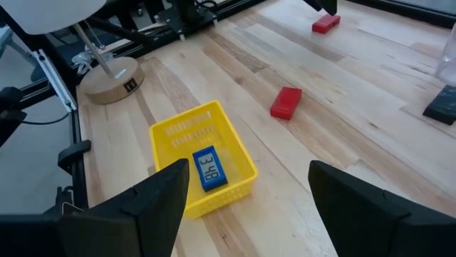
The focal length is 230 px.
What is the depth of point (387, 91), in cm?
38.0
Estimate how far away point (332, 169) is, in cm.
9.3
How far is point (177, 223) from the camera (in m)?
0.09
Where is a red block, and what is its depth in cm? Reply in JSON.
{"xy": [287, 99], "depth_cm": 39.1}
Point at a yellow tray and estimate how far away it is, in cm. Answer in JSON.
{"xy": [200, 128], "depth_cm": 37.3}
